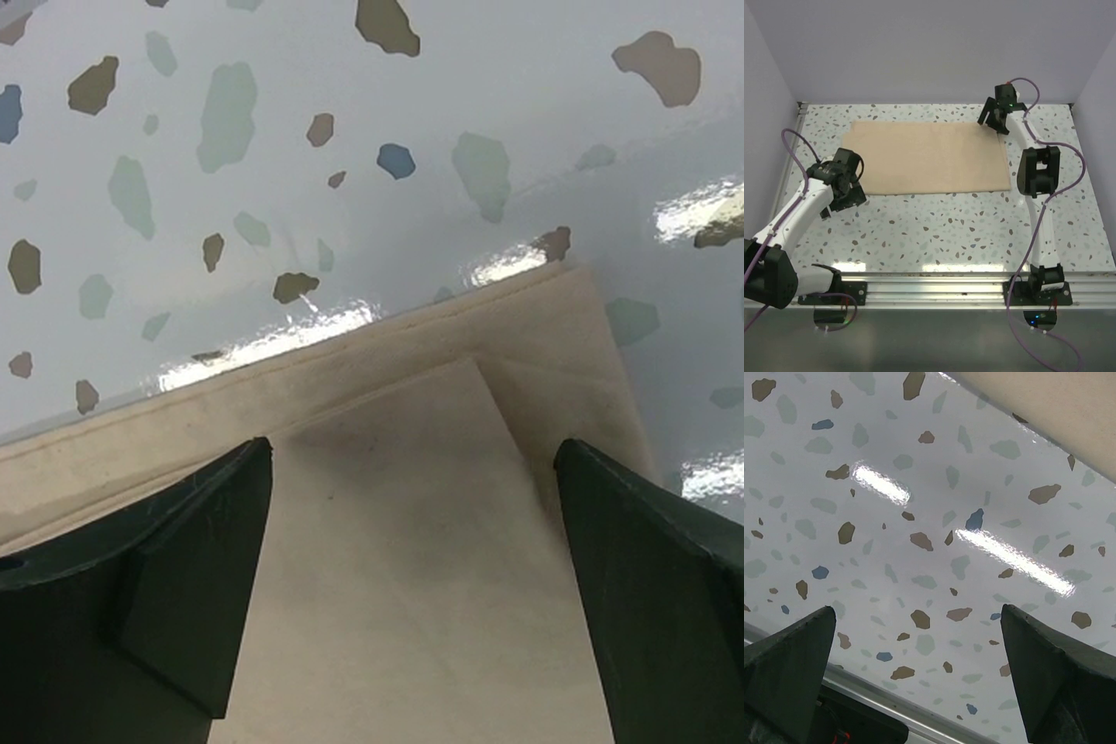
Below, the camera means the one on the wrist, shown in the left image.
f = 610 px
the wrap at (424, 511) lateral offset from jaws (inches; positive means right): 0.1
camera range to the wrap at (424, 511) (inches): 6.4
